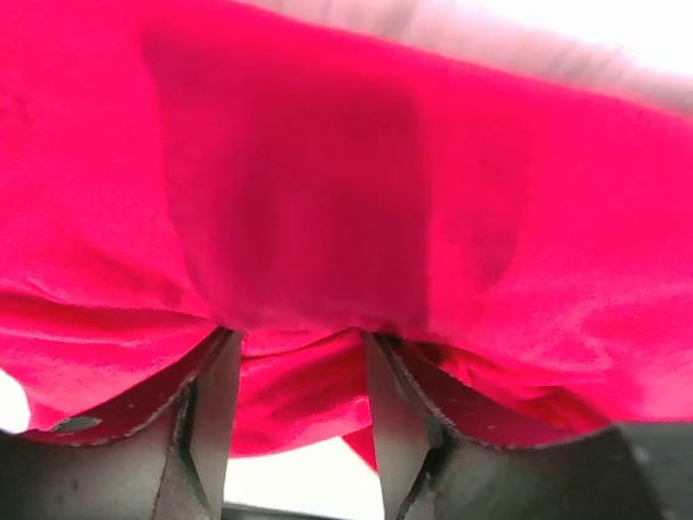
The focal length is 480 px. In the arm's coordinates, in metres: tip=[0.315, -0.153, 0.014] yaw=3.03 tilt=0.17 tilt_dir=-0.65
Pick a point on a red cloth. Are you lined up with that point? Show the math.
Red cloth: pixel (150, 162)
Where the gripper would land: (301, 330)
Error right in the image ≈ -0.033 m
Error up in the image ≈ 0.059 m
Image right, in the arm's axes = (cos(yaw), sin(yaw)) = (cos(3.03), sin(3.03)) = (-0.994, 0.111)
Image up, in the arm's axes = (-sin(yaw), cos(yaw)) = (-0.111, -0.994)
Move = error right × image right + error up × image up = -0.033 × (-0.994, 0.111) + 0.059 × (-0.111, -0.994) = (0.026, -0.062) m
Target = tip + move = (0.315, -0.153) + (0.026, -0.062) = (0.341, -0.215) m
Distance to move = √(0.026² + (-0.062)²) = 0.067 m
Lined up (within 0.02 m)? 0.067 ≥ 0.02, so no
